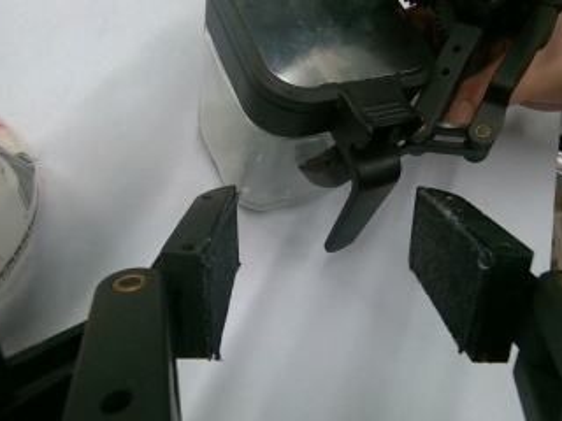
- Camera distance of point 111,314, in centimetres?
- 6.2 cm
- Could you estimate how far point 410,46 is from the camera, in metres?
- 0.149 m
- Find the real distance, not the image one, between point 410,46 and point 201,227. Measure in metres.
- 0.117 m
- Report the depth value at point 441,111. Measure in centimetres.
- 14.7 cm
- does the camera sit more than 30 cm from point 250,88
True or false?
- False
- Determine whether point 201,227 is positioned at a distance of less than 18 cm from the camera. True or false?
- True
